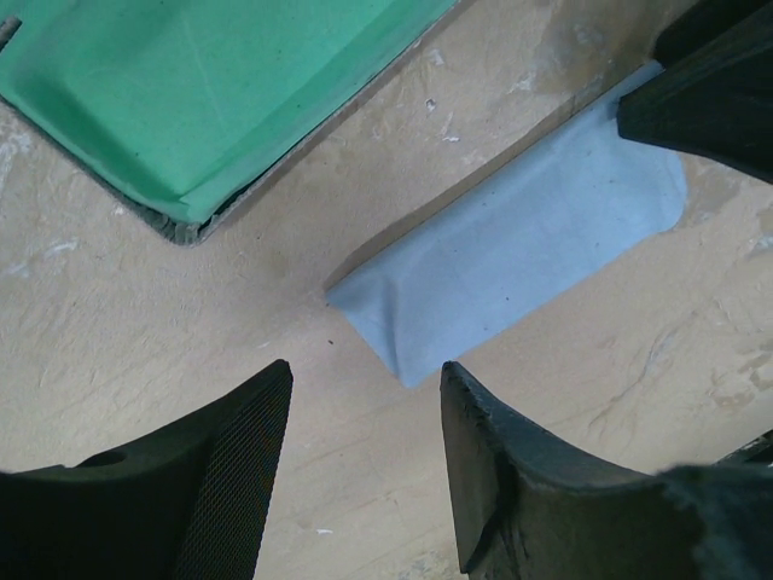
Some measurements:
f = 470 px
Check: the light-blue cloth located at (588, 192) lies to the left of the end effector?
no
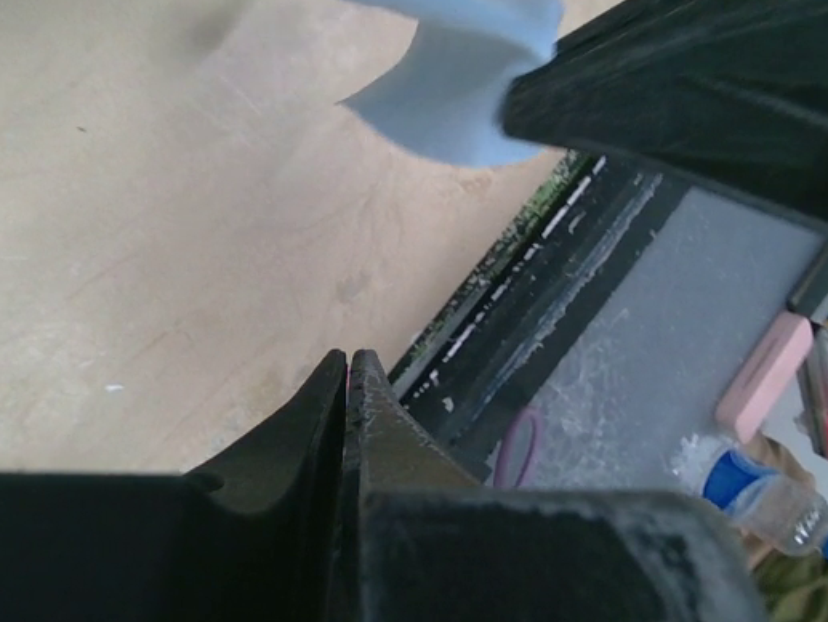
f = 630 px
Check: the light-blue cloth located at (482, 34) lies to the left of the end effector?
no
